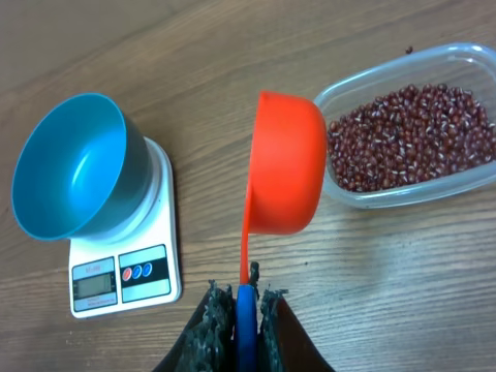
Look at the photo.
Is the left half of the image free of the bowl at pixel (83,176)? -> no
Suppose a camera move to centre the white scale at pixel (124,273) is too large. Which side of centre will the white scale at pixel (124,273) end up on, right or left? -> right
